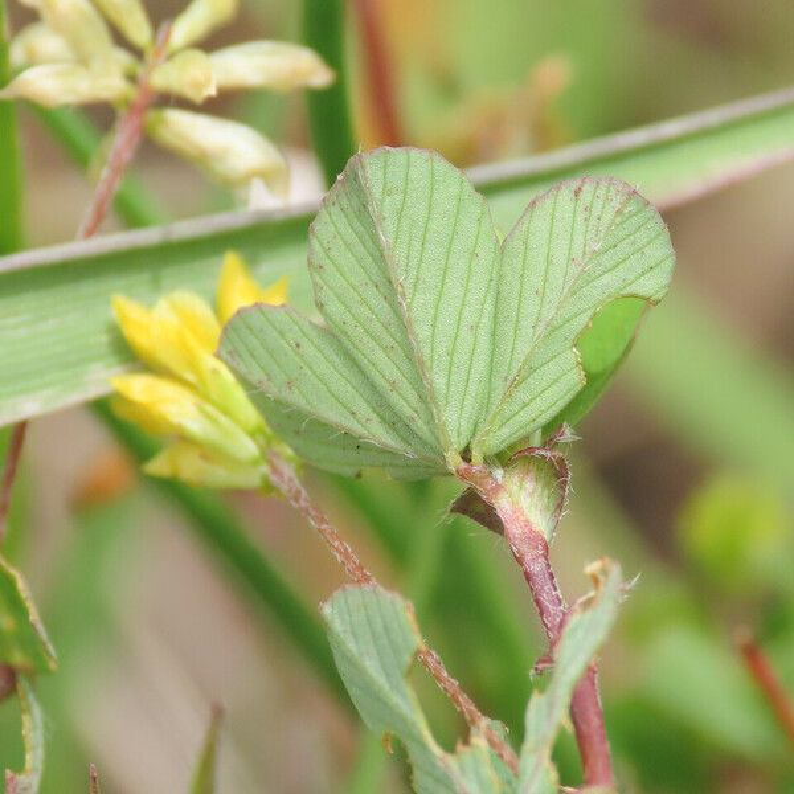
The picture puts the clover flower head at [195, 385] at a depth of 5.8 centimetres.
From where the picture was taken, the yellow flower bud at [181, 416] is about 5.7 centimetres away.
The depth of the point at [540, 308] is 4.9 centimetres.
From the viewpoint of this photo, the green grass blade at [237, 556] is 7.6 centimetres away.
